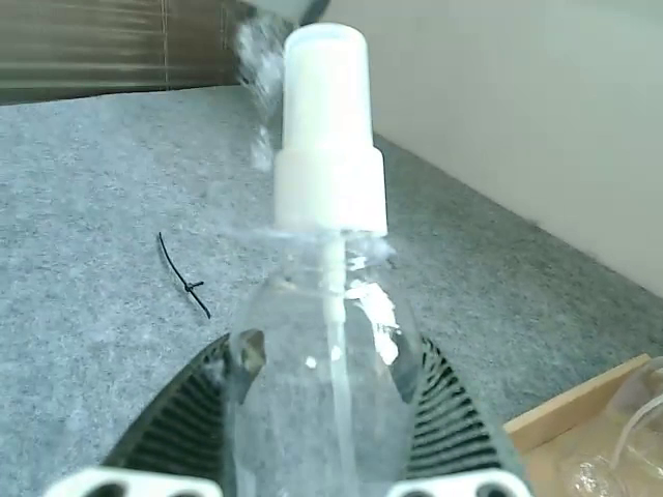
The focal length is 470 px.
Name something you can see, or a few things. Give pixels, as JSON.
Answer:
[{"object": "small black tie", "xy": [186, 286]}]

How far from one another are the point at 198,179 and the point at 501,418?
341 mm

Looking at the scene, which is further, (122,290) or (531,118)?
(531,118)

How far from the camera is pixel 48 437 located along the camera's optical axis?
23.2cm

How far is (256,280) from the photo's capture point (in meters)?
0.352

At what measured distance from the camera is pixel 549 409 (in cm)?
24.3

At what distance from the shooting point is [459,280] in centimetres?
39.3

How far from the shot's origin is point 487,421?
84 mm

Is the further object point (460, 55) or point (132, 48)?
point (132, 48)

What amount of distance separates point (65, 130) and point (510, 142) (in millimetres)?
470

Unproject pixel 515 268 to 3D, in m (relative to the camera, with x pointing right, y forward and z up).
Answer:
(0.155, 0.422, -0.018)

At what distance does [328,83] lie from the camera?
84 mm

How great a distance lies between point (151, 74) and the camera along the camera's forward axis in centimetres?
65.3

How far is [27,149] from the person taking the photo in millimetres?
453

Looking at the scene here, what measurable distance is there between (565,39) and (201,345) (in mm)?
409

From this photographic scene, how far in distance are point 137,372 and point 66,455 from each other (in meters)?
0.055

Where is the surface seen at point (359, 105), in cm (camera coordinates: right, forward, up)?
(0.3, 8.4, 2.6)

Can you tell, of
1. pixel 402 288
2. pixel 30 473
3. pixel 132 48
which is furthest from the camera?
pixel 132 48
